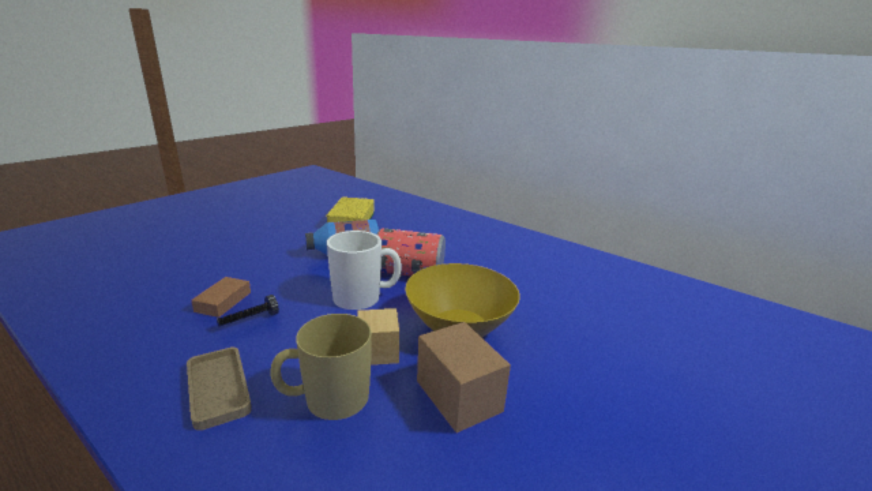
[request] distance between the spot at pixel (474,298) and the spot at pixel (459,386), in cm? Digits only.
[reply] 24.0
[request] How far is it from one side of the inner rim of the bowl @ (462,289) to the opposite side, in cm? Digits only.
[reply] 15.1
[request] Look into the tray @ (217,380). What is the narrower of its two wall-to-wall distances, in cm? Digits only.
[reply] 4.8
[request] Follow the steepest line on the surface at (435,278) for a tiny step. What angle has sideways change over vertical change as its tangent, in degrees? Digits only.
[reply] 29
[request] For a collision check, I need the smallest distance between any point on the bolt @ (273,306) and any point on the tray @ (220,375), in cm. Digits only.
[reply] 5.1
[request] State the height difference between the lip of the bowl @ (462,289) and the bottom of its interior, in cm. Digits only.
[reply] 5.7
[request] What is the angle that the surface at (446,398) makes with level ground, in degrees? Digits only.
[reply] 90
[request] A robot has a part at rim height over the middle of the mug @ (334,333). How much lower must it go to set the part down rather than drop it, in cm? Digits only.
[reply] 7.9
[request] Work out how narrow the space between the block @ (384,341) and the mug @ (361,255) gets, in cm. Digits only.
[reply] 7.3
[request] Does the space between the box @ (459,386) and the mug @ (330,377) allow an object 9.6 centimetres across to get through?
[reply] no
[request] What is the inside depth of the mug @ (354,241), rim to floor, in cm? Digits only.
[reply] 8.8
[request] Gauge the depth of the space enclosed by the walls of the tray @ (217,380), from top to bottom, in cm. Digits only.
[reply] 0.8
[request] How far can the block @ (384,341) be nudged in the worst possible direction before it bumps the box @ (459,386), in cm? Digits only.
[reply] 3.9
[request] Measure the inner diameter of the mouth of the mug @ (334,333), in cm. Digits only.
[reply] 7.2
